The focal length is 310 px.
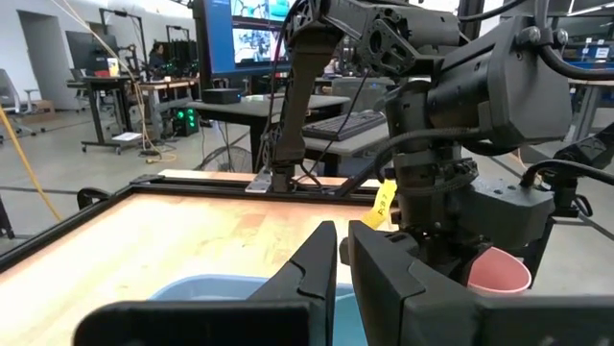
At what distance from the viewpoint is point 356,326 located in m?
0.318

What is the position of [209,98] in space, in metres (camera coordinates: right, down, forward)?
(-0.415, -0.324, 1.288)

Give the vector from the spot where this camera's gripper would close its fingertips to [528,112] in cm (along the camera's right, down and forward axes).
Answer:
(12.8, -5.9, 8.4)

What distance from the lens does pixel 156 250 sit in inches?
21.18

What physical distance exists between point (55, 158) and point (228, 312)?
16.923 ft

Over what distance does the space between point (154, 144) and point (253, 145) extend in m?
4.074

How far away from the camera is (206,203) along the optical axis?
2.387 feet

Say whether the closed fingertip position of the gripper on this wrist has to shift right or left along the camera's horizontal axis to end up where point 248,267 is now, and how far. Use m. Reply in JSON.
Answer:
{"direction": "left", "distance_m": 0.107}

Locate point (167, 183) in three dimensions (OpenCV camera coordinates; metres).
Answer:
(-0.369, 0.017, 0.802)

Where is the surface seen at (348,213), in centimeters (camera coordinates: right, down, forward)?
(8.6, 8.2, 68.1)

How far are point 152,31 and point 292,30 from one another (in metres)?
5.600

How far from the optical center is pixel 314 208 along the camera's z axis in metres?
0.706

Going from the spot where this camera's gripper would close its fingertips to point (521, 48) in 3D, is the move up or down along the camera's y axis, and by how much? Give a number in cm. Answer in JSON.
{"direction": "up", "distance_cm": 10.1}

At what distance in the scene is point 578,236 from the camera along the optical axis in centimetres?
245.3

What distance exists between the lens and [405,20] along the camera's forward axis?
0.264m

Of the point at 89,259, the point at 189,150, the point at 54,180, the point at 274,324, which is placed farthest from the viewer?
the point at 189,150

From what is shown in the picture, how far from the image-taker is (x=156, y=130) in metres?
4.782

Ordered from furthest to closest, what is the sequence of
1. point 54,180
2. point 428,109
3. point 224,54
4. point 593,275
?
point 54,180, point 593,275, point 224,54, point 428,109

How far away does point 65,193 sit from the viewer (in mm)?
2943

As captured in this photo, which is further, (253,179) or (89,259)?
(253,179)

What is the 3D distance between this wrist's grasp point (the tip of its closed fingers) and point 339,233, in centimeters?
50.4

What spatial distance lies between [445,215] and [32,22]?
22.638ft

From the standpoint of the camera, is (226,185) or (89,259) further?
(226,185)

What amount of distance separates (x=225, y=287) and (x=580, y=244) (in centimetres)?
293.5

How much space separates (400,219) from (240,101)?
118.0 centimetres

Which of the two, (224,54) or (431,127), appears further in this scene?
(224,54)

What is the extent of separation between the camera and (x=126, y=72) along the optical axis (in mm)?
4317
